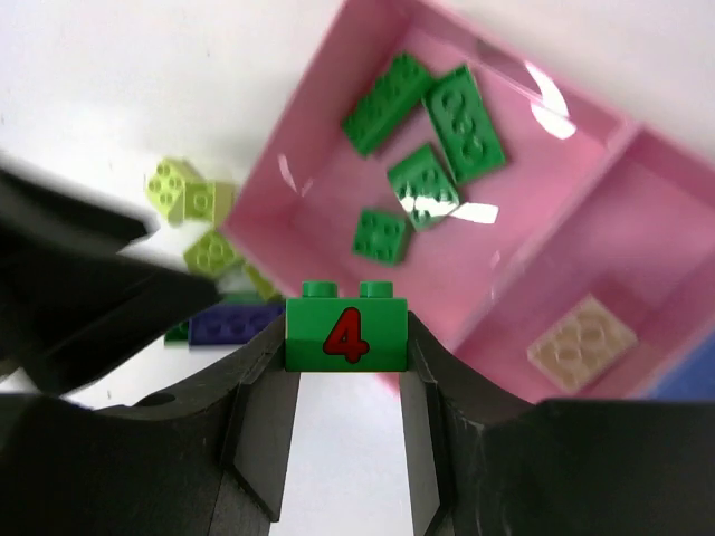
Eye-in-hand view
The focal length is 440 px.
**If the picture were reflected across its vertical centre line, is the dark blue lego at [227, 324] then to the left or right of the dark green lego at [383, 108]?**
right

**From the camera's perspective, is 'to the left of the dark blue lego at [227, 324]' a wrong description of where the dark green lego at [383, 108] is?**
yes

**In a y-up frame laid over the photo, is the y component of the offset vector from the dark blue lego at [227, 324] toward the dark green lego at [383, 108] negative or positive?**
positive

**Sliding a ruler held flat across the picture from its bottom edge upward, which of the dark blue lego at [227, 324] or the dark green lego at [383, 108] does the ruler reach first?**
the dark blue lego

